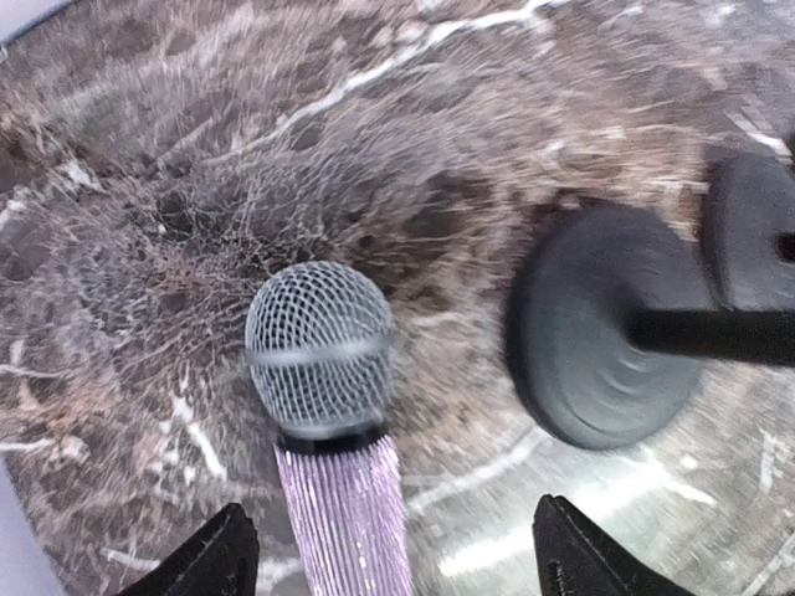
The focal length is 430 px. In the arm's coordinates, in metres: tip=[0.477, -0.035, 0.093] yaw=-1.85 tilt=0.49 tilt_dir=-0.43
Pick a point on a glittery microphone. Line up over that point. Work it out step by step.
Glittery microphone: at (318, 325)
Going straight down, the gripper lands at: (386, 474)
Offset right in the image ≈ -0.019 m
Offset up in the image ≈ 0.049 m
Image right, in the arm's axes = (cos(yaw), sin(yaw)) = (cos(-1.85), sin(-1.85)) = (-0.276, -0.961)
Image up, in the arm's axes = (-sin(yaw), cos(yaw)) = (0.961, -0.276)
Move = offset right × image right + offset up × image up = -0.019 × (-0.276, -0.961) + 0.049 × (0.961, -0.276) = (0.052, 0.005) m
Target = tip + move = (0.477, -0.035) + (0.052, 0.005) = (0.529, -0.030) m
Length of the move = √(0.052² + 0.005²) = 0.052 m
Lined up to begin with (within 0.02 m)? 0.052 ≥ 0.02, so no
